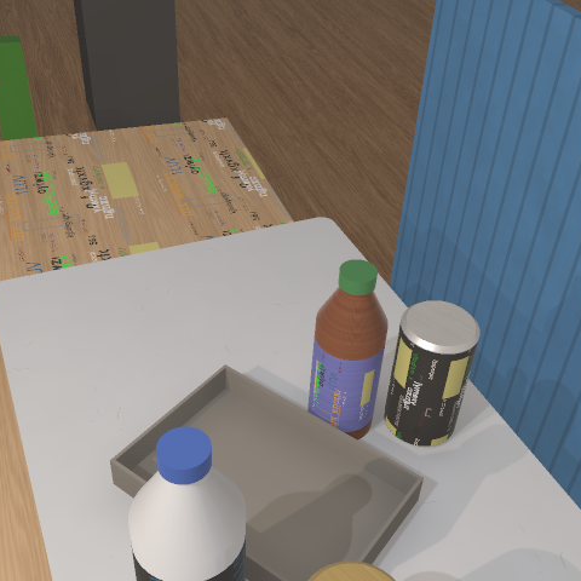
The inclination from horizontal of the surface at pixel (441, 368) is 90 degrees.
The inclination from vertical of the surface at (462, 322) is 90 degrees.
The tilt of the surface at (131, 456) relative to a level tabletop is 89 degrees.
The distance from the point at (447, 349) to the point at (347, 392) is 9.3 cm.
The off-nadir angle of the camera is 52 degrees.
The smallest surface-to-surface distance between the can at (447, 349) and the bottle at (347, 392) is 1.1 cm.
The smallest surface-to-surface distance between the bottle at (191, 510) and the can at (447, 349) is 20.5 cm.
